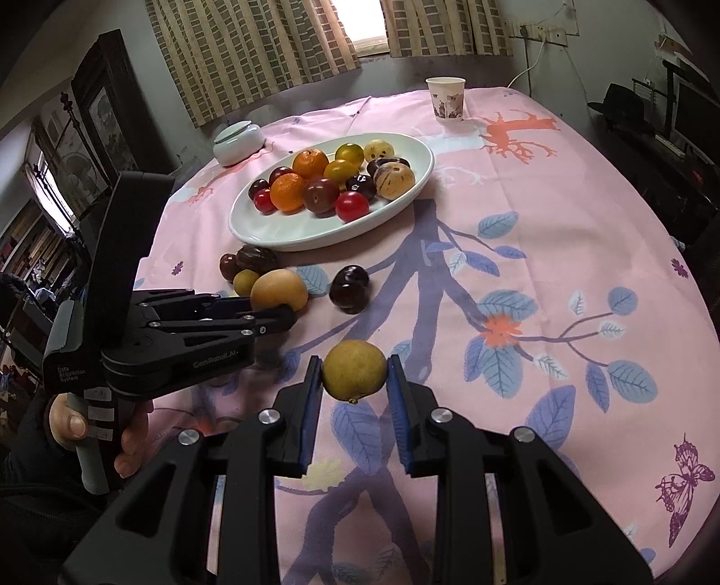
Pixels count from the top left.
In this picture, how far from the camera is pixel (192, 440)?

6 cm

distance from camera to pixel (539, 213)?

21 cm

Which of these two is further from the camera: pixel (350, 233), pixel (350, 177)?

pixel (350, 177)

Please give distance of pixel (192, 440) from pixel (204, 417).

15 cm

